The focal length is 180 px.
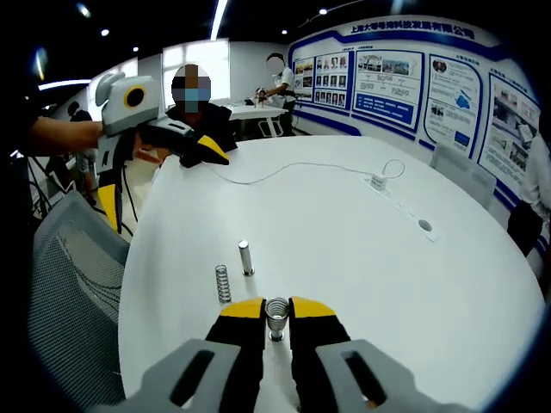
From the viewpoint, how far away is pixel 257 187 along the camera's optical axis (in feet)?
1.383

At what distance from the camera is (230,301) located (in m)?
0.201

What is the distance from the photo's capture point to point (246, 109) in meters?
2.114

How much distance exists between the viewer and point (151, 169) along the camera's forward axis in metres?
2.593

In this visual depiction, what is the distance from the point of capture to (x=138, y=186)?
211.4cm

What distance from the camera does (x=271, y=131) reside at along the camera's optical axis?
206.9 cm

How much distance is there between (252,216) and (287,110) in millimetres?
2151

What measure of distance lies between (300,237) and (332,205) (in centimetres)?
12.2

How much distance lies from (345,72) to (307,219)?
3063 millimetres

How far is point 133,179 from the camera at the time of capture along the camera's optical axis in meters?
2.317

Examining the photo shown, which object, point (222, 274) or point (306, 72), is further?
point (306, 72)

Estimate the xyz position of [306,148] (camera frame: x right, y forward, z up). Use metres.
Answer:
(0.110, 0.670, 0.252)

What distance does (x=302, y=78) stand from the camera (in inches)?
127.10

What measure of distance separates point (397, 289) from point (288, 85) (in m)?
2.683

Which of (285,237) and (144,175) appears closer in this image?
(285,237)

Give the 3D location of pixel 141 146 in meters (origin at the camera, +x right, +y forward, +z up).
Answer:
(-0.202, 0.199, 0.098)

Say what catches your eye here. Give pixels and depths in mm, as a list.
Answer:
- held spring (276, 314): 106 mm

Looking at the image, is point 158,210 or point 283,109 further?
point 283,109
